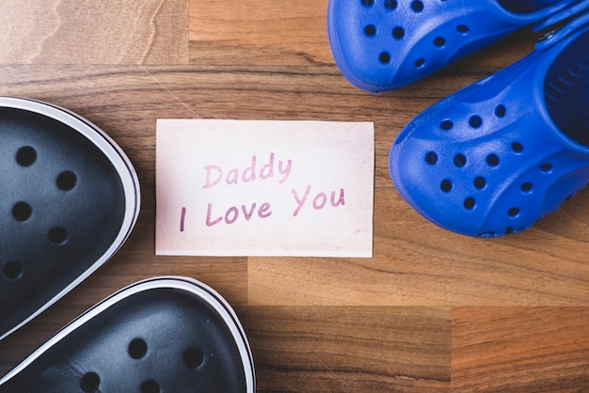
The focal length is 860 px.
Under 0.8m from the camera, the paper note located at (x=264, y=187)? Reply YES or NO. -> YES
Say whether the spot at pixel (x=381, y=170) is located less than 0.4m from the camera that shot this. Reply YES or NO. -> NO
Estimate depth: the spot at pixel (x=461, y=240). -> 0.583m
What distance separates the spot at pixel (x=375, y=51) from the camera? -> 0.542m
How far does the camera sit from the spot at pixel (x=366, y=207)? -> 0.582m
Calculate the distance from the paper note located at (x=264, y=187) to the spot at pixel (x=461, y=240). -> 0.138m
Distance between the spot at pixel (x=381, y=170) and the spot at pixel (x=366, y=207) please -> 0.027m
